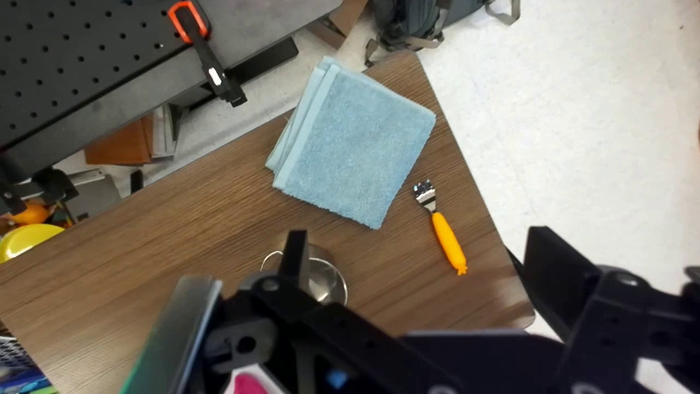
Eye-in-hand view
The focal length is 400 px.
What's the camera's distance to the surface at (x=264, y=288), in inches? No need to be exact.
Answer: 4
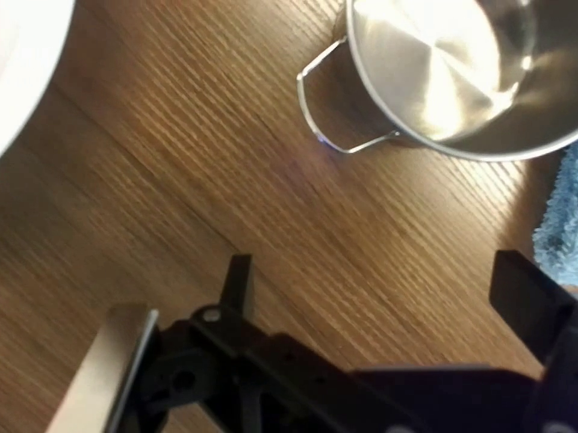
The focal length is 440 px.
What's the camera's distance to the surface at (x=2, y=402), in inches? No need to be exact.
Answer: 9
